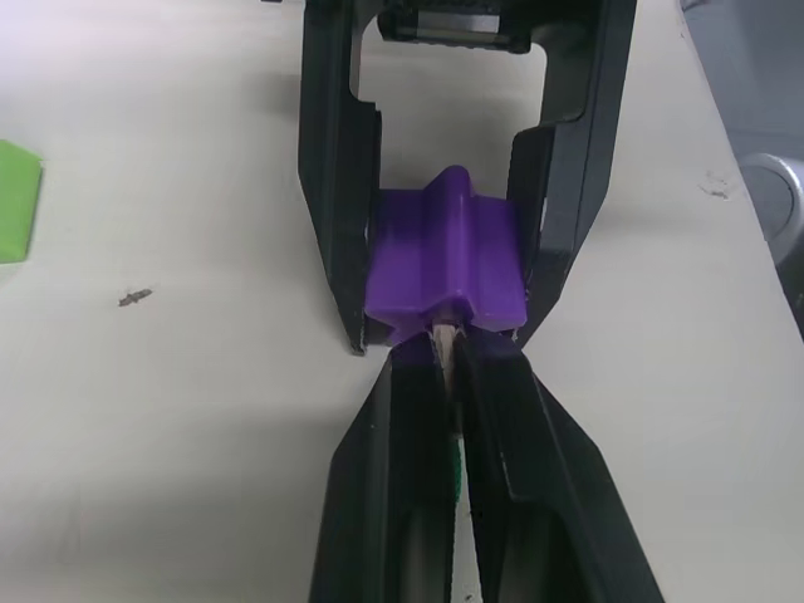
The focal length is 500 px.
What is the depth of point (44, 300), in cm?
10.9
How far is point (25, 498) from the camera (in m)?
0.092
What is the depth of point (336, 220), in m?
0.090
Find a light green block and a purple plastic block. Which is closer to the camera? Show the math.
Light green block: pixel (20, 166), depth ~ 11.5 cm
Purple plastic block: pixel (445, 263), depth ~ 8.9 cm
Compare the depths: 8.9 < 11.5
Answer: purple plastic block
